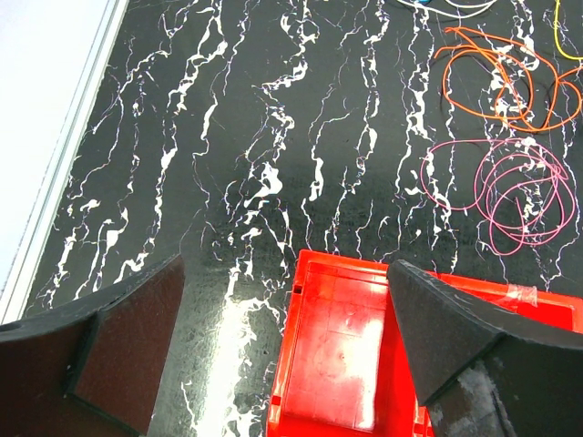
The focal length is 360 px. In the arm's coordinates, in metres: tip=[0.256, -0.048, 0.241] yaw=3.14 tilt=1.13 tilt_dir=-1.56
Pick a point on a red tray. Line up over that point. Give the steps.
Red tray: at (342, 384)
Where the gripper would land: (293, 292)
Offset right in the picture: about 0.049 m
Offset up in the picture: about -0.085 m
Picture right, in the arm's axes = (cos(yaw), sin(yaw)) = (cos(3.14), sin(3.14)) = (-1.000, 0.002)
Picture up, in the arm's axes = (-sin(yaw), cos(yaw)) = (-0.002, -1.000)
Move = offset right * picture right + offset up * picture up = 0.049 * (-1.000, 0.002) + (-0.085) * (-0.002, -1.000) = (-0.049, 0.085) m
Target = tip + move = (0.256, -0.048) + (-0.049, 0.085) = (0.207, 0.037) m
Distance to move = sqrt((-0.049)^2 + 0.085^2) = 0.098 m
Lined up before moving (within 0.02 m)? 0.098 >= 0.02, so no
